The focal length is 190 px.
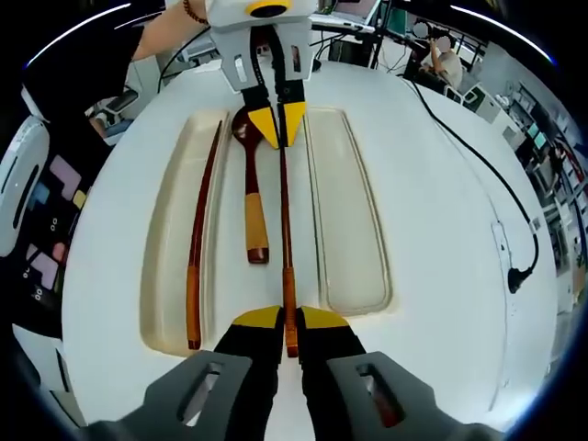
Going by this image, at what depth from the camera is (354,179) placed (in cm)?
17.3

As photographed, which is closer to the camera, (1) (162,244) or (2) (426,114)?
(1) (162,244)

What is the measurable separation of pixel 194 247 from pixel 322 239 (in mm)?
97

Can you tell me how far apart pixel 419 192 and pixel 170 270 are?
0.799 feet

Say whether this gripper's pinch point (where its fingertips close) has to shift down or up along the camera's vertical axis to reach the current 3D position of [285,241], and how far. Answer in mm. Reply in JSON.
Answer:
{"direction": "up", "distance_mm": 40}

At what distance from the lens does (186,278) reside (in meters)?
0.12

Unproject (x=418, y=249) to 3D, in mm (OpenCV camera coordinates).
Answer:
(111, 26, 143)

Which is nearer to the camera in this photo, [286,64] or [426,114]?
[286,64]

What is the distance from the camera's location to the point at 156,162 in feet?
0.59

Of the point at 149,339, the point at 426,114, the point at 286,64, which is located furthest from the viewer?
the point at 426,114

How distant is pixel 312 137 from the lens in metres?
0.20

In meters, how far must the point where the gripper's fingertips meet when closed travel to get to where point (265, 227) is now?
0.06

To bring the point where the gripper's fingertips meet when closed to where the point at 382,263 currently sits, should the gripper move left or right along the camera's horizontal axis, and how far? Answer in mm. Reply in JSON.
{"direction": "right", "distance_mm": 59}

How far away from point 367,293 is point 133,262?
0.20m

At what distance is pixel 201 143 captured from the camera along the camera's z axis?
189 mm

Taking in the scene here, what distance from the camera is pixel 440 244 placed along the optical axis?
0.475 feet

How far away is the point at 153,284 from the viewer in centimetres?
11.6

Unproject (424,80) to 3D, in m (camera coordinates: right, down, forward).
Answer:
(1.295, -1.359, 1.170)

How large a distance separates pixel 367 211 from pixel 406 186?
6.4cm

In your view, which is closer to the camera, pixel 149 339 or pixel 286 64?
pixel 149 339

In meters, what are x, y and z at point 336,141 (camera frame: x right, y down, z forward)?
(0.049, -0.085, 0.197)

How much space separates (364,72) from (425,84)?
1724 mm

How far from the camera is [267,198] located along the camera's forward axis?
15.9cm

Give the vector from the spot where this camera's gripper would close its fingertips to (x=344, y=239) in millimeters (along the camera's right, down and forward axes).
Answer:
(29, -40, 17)

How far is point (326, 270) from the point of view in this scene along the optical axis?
5.26 inches

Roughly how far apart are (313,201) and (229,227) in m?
0.07

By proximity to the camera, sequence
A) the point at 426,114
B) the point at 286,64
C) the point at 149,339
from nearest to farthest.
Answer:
1. the point at 149,339
2. the point at 286,64
3. the point at 426,114
